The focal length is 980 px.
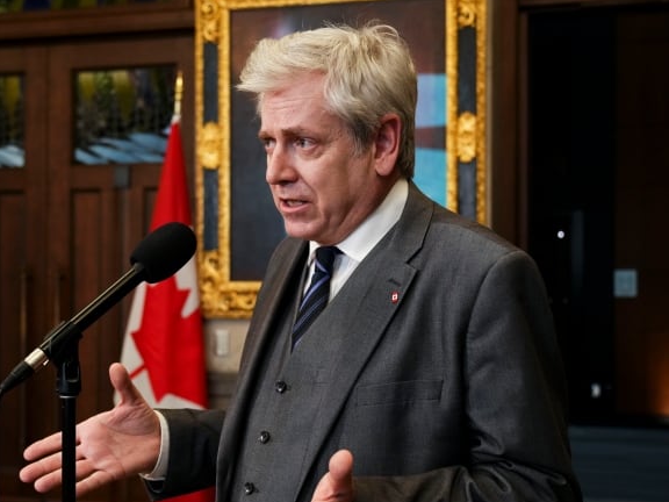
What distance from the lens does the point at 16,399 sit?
436 centimetres

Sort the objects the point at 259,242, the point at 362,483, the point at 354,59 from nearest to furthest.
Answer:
1. the point at 362,483
2. the point at 354,59
3. the point at 259,242

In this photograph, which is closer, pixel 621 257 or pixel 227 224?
pixel 227 224

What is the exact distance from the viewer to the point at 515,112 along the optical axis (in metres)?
4.13

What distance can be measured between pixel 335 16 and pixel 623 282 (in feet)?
21.4

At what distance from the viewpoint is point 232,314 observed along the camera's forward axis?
3857 millimetres

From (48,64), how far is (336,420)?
3.48 meters

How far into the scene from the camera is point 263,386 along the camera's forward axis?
5.12 feet

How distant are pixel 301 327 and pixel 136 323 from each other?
2279 mm

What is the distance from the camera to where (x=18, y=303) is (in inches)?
174

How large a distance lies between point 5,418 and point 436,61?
2.47m

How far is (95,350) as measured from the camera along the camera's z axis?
14.2 feet

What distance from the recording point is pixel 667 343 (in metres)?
9.43

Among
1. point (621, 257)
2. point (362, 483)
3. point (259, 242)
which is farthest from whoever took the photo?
point (621, 257)

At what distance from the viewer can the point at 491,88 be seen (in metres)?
3.78

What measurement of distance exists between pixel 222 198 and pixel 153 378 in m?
0.75

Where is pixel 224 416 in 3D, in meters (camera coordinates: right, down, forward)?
(-0.19, 0.29, 1.73)

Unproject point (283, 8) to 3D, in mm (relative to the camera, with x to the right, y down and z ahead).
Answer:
(-196, -939, 3831)

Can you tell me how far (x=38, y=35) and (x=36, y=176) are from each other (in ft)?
2.06

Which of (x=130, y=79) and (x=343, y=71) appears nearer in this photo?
(x=343, y=71)

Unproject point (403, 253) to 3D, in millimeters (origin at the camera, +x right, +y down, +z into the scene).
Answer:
(103, 4, 1477)

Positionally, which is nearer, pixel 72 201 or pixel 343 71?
pixel 343 71

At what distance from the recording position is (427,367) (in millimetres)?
1396
